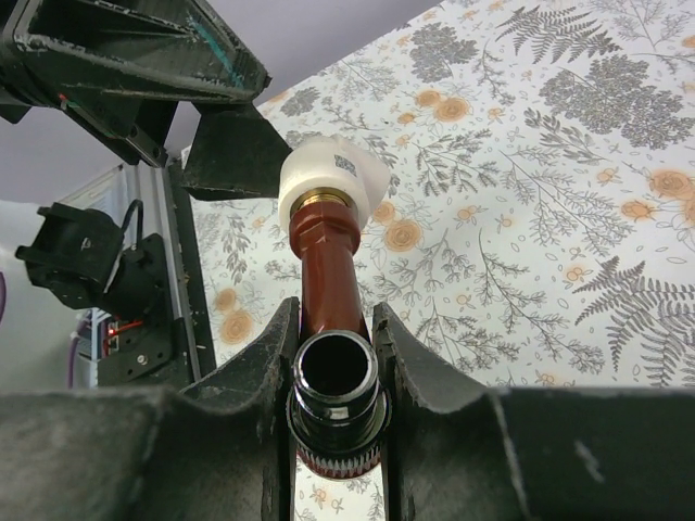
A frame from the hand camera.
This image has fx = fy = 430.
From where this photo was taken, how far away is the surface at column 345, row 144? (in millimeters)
186
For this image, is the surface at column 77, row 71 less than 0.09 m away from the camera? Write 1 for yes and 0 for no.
0
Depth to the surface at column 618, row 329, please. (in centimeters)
32.6
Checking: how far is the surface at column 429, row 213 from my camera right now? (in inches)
17.5
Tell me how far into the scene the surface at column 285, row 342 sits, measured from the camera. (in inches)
4.2
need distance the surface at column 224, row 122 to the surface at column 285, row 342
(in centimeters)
17.7
